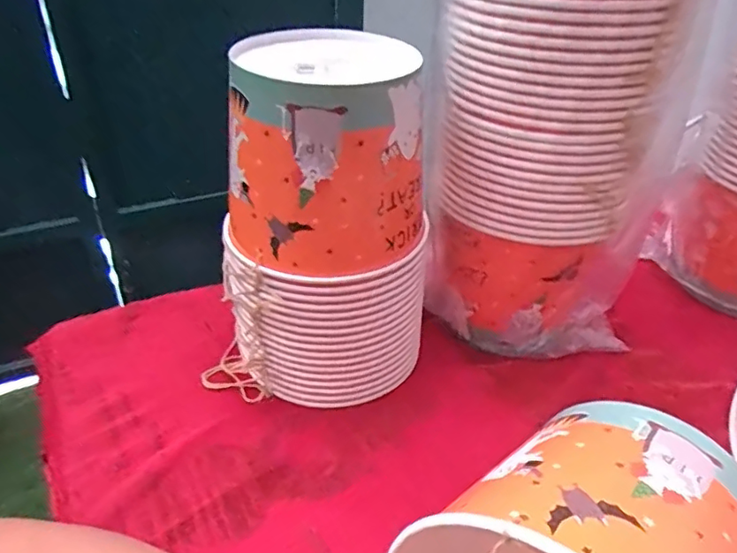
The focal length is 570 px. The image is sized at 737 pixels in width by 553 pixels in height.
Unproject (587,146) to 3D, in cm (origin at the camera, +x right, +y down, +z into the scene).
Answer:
(15.8, -9.4, 41.1)

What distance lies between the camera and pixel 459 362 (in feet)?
1.710

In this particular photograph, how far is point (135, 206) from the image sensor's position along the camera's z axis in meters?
1.662

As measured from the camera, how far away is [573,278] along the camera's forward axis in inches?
18.67

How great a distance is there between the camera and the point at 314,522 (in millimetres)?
379

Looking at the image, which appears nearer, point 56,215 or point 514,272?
point 514,272

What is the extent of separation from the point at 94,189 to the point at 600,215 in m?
1.488

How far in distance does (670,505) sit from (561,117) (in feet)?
0.871

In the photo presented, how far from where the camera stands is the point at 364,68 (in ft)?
1.435

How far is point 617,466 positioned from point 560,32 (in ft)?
0.892

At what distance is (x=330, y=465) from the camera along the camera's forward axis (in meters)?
0.418

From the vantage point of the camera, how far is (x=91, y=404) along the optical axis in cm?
47.4

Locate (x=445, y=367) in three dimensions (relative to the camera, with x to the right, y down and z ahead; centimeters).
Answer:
(7.0, 8.2, 51.3)

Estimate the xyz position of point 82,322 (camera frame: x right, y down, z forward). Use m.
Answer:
(-0.281, 0.046, 0.561)

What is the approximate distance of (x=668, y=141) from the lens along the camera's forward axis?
1.406 feet

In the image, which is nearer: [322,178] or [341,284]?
[322,178]

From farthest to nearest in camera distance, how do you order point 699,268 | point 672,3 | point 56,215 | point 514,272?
point 56,215
point 699,268
point 514,272
point 672,3

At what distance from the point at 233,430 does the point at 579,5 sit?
38.9cm

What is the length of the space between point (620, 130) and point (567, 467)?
0.253 metres

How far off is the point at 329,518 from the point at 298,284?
161mm

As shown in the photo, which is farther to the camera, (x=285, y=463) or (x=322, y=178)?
(x=285, y=463)

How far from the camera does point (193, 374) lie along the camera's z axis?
0.496m

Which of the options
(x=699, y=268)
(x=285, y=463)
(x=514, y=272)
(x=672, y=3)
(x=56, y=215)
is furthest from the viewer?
(x=56, y=215)
